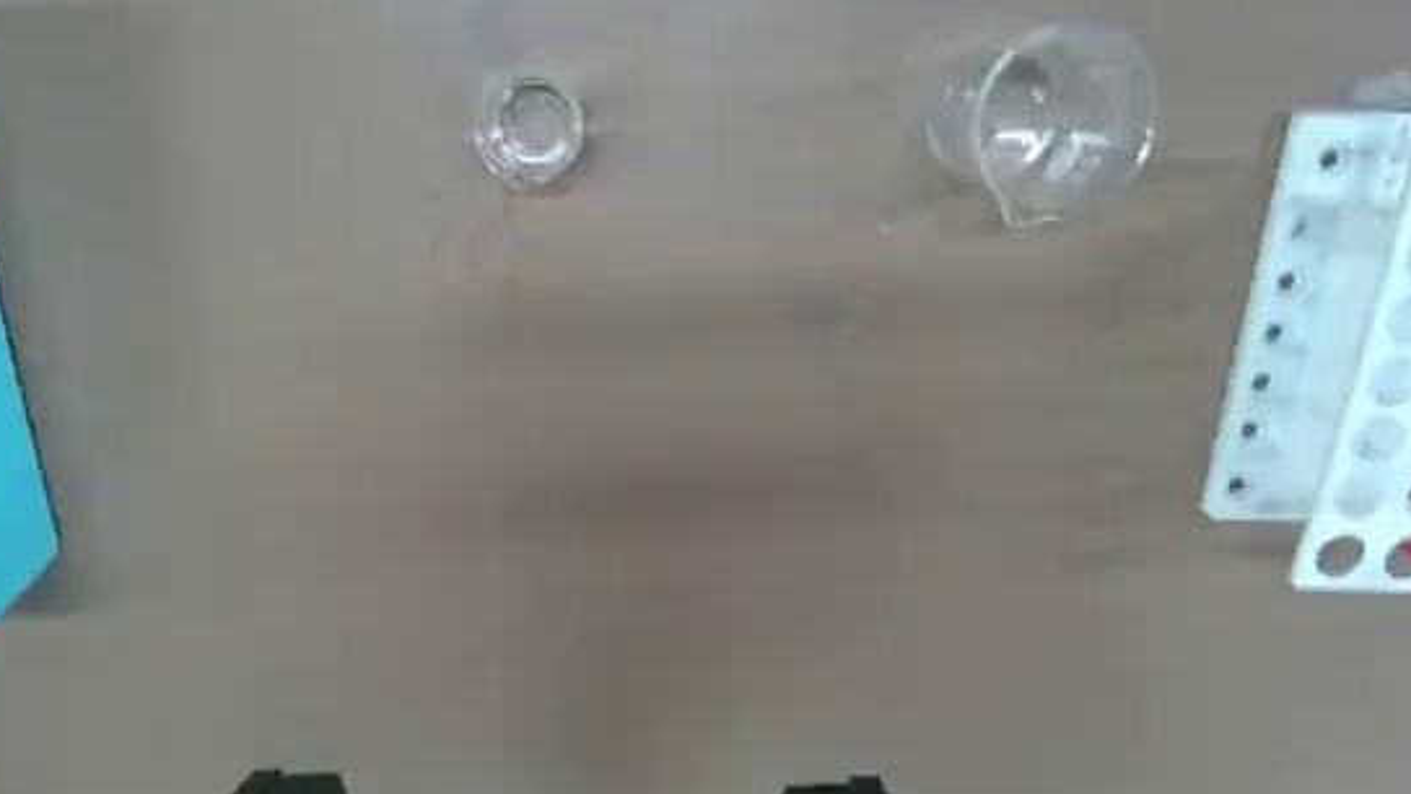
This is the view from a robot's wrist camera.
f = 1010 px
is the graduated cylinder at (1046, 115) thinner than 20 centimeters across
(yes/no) yes
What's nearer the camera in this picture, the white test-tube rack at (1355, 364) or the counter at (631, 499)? white test-tube rack
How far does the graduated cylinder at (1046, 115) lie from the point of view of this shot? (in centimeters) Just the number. 50.4
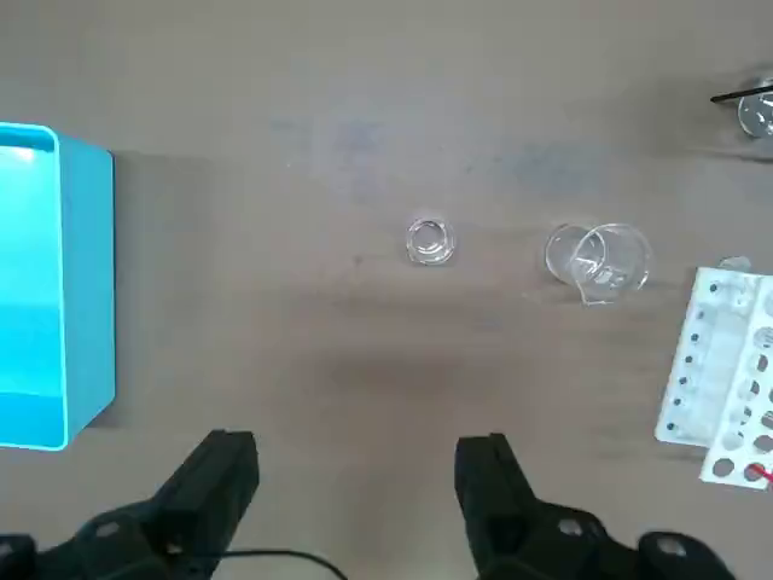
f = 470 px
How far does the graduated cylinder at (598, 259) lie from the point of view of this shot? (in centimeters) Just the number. 54.2
